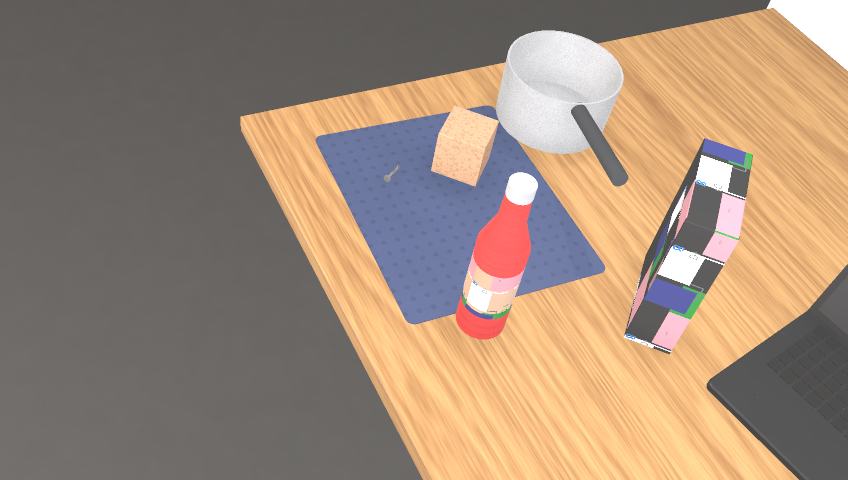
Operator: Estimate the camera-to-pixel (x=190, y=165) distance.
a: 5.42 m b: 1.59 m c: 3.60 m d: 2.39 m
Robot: d
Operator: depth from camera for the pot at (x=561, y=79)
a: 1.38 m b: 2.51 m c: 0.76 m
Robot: a
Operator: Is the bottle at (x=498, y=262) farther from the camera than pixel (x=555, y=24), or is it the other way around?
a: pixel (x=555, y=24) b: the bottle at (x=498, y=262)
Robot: a
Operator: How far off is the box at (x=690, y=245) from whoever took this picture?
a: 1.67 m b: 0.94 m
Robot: b
